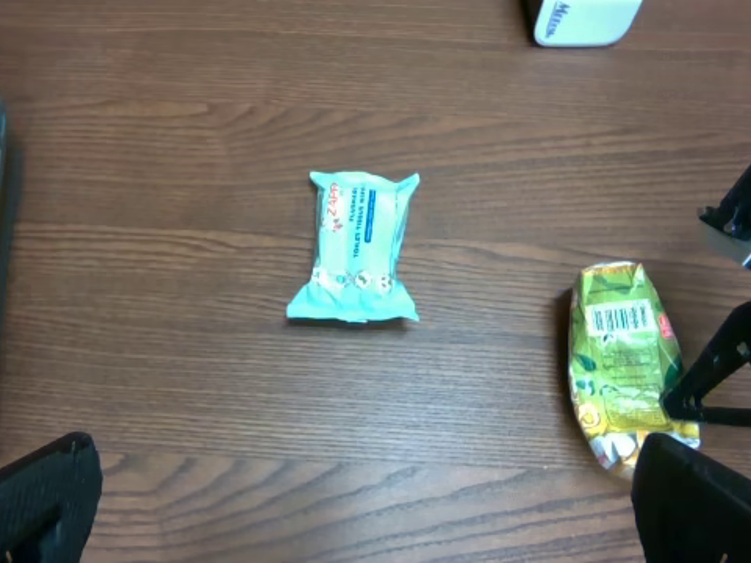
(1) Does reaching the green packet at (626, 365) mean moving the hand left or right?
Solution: right
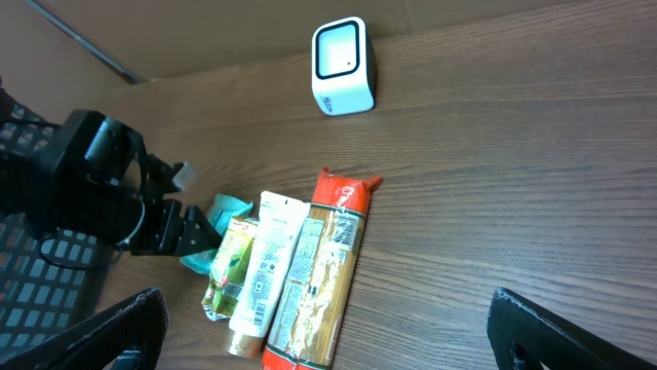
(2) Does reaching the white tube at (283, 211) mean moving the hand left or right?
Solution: left
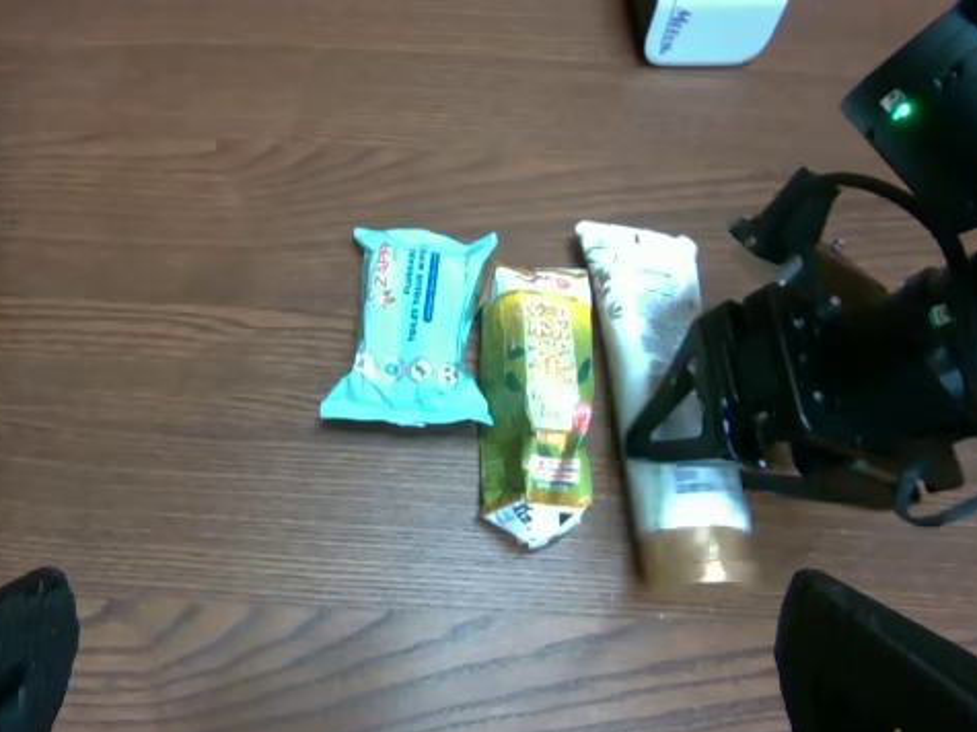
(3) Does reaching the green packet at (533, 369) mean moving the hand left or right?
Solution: right
